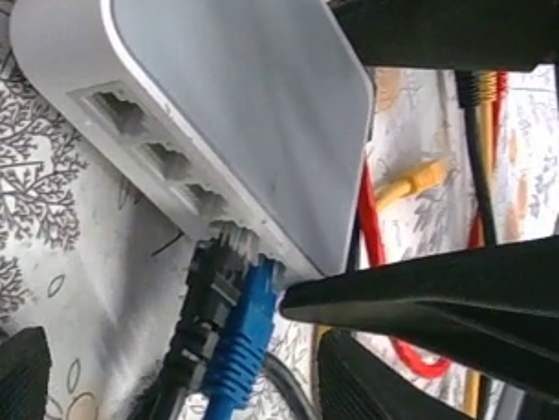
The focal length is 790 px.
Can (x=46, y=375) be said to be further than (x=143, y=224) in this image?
No

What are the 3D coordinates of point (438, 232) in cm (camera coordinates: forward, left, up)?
(36.4, -7.0, -1.0)

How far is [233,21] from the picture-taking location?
0.537 ft

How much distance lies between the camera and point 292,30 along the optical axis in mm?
187

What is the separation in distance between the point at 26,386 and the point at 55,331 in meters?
0.03

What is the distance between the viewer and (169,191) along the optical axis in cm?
16.4

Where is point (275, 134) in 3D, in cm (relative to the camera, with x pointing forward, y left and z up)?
(17.6, 0.1, 1.6)

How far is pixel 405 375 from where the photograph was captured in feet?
1.07

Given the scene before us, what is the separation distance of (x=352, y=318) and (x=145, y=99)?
8.0 centimetres

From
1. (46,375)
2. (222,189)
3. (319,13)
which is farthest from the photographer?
(319,13)

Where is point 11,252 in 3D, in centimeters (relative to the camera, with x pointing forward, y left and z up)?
(14.3, 5.0, -0.8)

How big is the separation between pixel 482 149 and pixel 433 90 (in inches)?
1.67

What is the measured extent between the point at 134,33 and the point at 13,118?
3.0cm

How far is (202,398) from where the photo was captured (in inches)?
7.70

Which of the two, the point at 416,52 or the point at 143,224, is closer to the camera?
the point at 143,224

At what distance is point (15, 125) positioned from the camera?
0.14 meters

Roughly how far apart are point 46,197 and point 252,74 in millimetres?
51

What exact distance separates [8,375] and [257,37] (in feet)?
0.31

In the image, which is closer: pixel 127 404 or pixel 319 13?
pixel 127 404

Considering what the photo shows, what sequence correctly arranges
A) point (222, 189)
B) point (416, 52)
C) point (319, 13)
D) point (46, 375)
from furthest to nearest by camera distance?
point (416, 52), point (319, 13), point (222, 189), point (46, 375)

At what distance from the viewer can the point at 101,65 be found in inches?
5.19

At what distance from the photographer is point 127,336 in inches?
6.79

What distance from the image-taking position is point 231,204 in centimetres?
16.5
